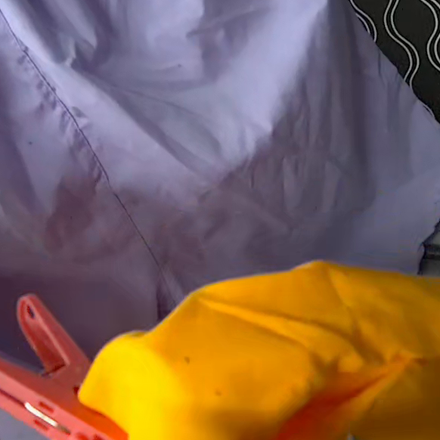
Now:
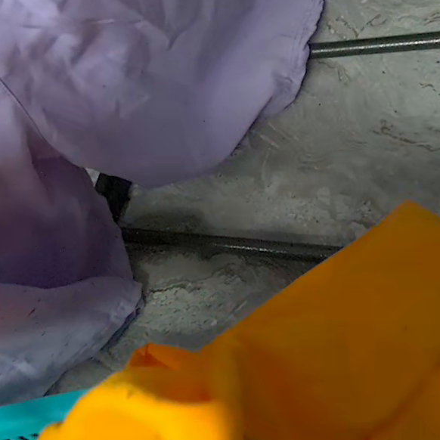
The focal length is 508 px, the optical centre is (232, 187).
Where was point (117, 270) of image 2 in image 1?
hidden
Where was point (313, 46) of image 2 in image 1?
[429, 247]
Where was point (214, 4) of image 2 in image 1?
[333, 201]
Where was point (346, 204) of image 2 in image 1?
out of view
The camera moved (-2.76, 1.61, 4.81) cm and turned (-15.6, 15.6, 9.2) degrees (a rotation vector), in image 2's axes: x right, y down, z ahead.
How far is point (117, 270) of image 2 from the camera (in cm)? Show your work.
Same point in image 1: hidden, so can't triangulate
Depth ≈ 43.2 cm
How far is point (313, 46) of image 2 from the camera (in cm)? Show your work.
Same point in image 1: (429, 247)
Lens distortion: small, but non-square pixels can throw off triangulation
Depth ≈ 48.7 cm
